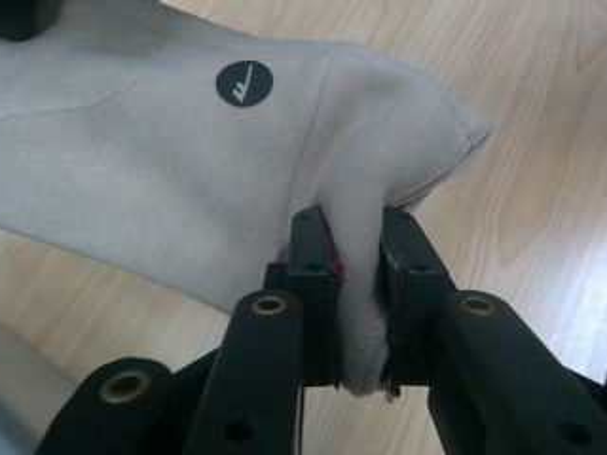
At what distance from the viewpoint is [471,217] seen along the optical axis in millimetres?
215

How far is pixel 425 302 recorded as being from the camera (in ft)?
0.251

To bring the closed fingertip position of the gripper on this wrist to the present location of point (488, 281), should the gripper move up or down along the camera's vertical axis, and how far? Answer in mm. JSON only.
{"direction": "down", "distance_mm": 19}

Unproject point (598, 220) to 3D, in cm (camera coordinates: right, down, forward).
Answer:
(14.5, -0.3, 19.9)

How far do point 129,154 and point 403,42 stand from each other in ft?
0.683

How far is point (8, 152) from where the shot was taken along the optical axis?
0.129 metres

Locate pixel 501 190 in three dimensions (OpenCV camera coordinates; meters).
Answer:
(0.106, -0.020, 0.217)

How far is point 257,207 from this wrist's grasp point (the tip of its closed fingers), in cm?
3.0

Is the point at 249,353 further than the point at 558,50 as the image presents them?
No

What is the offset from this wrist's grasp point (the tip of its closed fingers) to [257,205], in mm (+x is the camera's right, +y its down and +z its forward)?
(-25, -14, 8)

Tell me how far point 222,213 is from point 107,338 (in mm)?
169

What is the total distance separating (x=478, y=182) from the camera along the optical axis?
0.726 ft

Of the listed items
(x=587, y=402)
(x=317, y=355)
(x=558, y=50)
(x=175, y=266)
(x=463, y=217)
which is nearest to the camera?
(x=587, y=402)

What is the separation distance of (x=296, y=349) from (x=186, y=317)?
0.619ft

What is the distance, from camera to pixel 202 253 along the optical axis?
0.113 m

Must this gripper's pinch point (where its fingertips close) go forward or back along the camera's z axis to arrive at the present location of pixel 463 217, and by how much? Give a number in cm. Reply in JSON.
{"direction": "forward", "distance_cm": 10.3}

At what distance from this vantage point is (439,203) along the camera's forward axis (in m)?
0.223

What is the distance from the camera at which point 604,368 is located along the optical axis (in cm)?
17.6

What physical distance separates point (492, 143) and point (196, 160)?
0.173 meters

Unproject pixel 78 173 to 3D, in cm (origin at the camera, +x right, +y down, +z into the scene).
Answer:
(-6.9, -1.7, 12.7)

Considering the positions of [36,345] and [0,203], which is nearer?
[0,203]

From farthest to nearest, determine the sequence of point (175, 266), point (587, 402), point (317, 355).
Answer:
point (175, 266)
point (317, 355)
point (587, 402)

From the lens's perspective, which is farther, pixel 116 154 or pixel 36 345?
pixel 36 345

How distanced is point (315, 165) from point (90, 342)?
0.196m

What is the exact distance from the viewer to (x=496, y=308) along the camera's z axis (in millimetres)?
72

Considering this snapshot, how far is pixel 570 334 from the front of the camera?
18.4 centimetres

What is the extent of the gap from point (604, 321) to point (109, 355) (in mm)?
257
